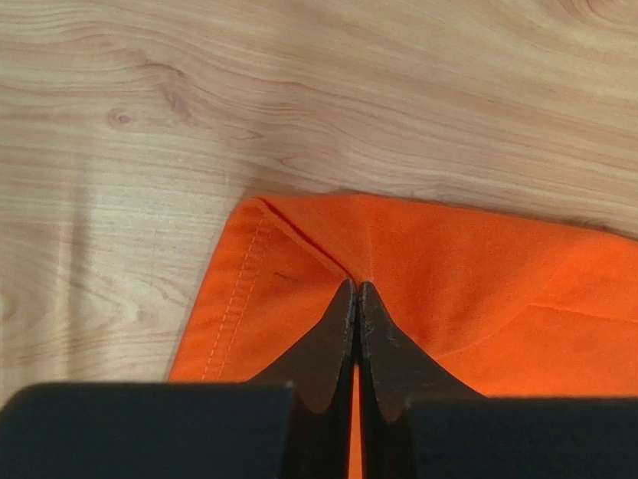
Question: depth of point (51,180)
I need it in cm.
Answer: 17.8 centimetres

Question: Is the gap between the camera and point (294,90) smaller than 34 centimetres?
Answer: yes

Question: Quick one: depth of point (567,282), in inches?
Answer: 8.6 inches

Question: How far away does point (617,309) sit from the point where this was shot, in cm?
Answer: 22.8 centimetres

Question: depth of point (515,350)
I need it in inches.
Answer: 9.0 inches

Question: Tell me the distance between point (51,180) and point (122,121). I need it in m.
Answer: 0.032 metres

